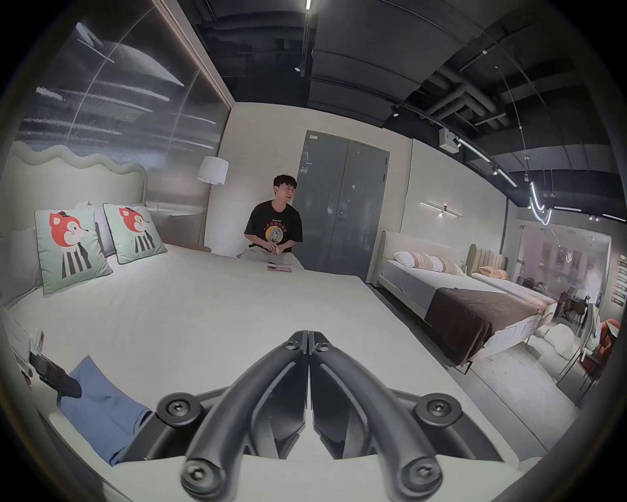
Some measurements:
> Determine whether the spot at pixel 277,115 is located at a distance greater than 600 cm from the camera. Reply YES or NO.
NO.
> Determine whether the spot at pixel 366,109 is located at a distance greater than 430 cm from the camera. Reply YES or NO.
NO.
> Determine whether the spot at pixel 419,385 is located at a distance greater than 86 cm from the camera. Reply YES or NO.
NO.
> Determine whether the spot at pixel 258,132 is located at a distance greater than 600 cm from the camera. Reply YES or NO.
NO.
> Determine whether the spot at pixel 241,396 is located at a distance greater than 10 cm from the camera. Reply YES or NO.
NO.
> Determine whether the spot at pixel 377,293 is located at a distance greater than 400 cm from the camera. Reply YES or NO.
NO.
